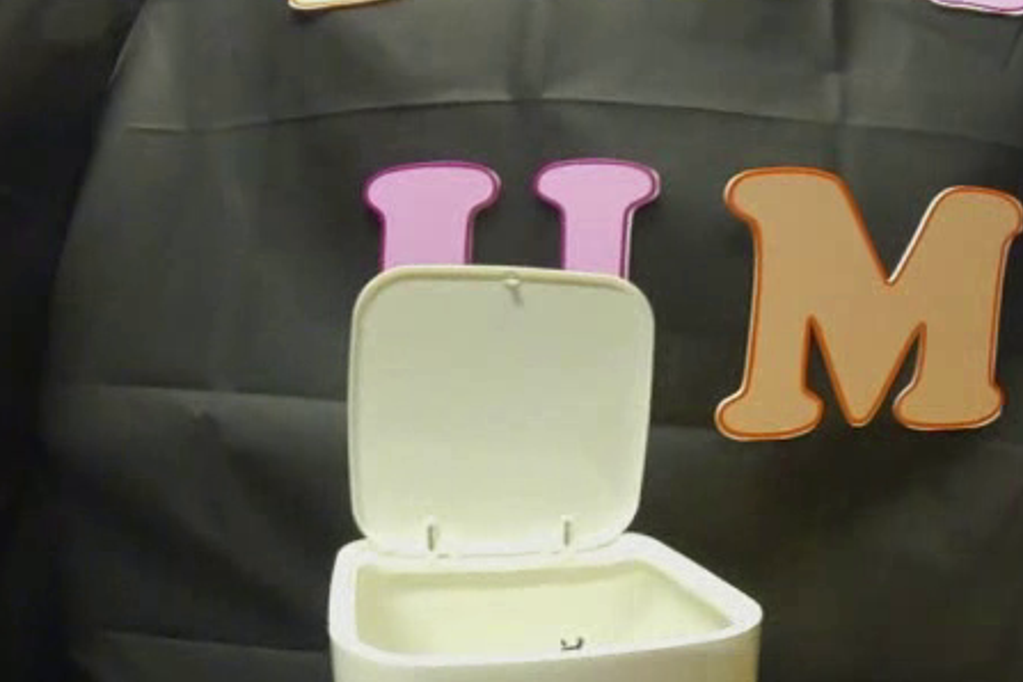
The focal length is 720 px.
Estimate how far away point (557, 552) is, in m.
0.466
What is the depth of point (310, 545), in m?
0.759
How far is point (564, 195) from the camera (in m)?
0.697
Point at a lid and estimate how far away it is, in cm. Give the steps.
Location: (500, 351)
Edges: (349, 409), (648, 409)
Size in the image = 648 - 349 = 299 px
True size ~ 18.6 cm
Distance from the camera = focal length * true size / size in the image = 720 * 18.6 / 299 = 44.8 cm
